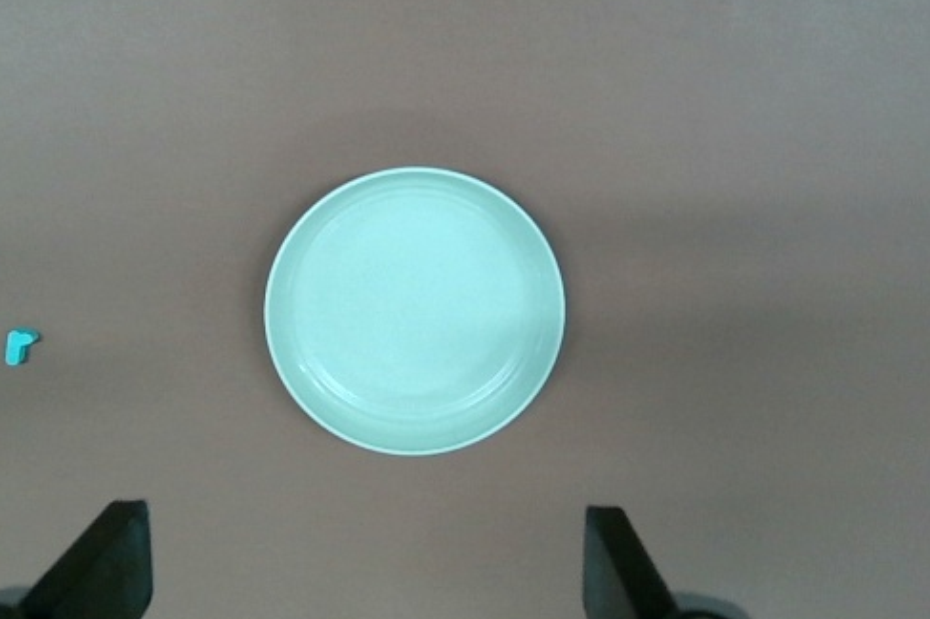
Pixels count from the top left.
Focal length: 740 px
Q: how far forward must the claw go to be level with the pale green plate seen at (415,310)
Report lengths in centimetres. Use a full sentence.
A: Along where the gripper points, the separation between its tips and the pale green plate seen at (415,310) is 34.1 cm.
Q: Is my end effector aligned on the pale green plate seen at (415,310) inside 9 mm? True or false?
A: false
